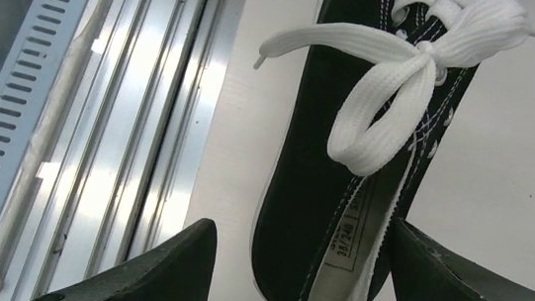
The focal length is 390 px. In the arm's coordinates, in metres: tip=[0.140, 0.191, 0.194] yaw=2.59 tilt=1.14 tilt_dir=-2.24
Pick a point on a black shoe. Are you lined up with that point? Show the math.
Black shoe: pixel (326, 212)
Going straight down, the gripper lands at: (299, 233)
Offset right in the image ~ 0.008 m
Offset up in the image ~ 0.007 m
Image right, in the arm's axes = (cos(yaw), sin(yaw)) = (cos(2.59), sin(2.59)) = (-0.852, 0.524)
Image up, in the arm's axes = (-sin(yaw), cos(yaw)) = (-0.524, -0.852)
Move = offset right * image right + offset up * image up = 0.008 * (-0.852, 0.524) + 0.007 * (-0.524, -0.852) = (-0.010, -0.002) m
Goal = tip + move = (0.140, 0.191) + (-0.010, -0.002) = (0.130, 0.189) m
Length of the move = sqrt((-0.010)**2 + (-0.002)**2) = 0.010 m
Lined up (within 0.02 m)? 0.010 < 0.02, so yes
